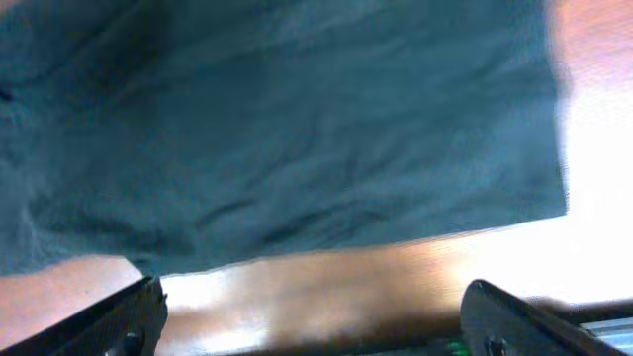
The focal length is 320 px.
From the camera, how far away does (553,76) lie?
9.40 inches

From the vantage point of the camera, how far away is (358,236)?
30.7 centimetres

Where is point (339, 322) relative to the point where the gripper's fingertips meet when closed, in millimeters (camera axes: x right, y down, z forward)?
(27, 117, 238)

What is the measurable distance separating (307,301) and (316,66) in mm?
235

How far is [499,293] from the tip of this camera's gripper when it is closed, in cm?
5.0

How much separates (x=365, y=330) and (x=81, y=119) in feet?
1.285

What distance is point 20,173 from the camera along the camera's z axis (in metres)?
0.412

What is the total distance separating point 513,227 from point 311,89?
8.28 inches

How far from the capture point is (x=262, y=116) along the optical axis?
1.003 ft

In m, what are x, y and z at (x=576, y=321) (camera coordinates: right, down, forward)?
(0.224, 0.124, 0.271)

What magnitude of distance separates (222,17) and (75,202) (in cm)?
29.6

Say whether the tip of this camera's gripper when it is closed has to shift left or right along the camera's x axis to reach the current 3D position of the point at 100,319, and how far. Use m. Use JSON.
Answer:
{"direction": "left", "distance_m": 0.045}

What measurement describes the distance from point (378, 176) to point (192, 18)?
0.218m

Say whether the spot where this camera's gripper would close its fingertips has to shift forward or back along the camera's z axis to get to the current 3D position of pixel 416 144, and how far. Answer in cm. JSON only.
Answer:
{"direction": "forward", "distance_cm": 17.8}

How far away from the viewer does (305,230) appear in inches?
12.66

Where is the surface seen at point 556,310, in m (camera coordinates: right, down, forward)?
(0.209, 0.115, 0.273)

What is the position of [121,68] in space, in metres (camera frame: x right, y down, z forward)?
(-0.199, -0.112, 0.330)

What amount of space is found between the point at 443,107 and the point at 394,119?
40mm

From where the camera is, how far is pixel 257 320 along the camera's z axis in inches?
14.20

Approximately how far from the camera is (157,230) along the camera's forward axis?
0.372 metres

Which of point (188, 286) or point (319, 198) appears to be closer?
point (319, 198)

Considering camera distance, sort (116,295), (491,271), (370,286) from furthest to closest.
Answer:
(370,286) > (491,271) > (116,295)

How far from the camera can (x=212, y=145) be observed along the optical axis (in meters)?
0.330

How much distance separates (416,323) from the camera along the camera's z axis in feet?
1.017

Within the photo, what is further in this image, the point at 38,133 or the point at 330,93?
the point at 38,133

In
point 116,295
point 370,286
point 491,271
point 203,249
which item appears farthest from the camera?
point 203,249

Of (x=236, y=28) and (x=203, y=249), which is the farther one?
(x=203, y=249)
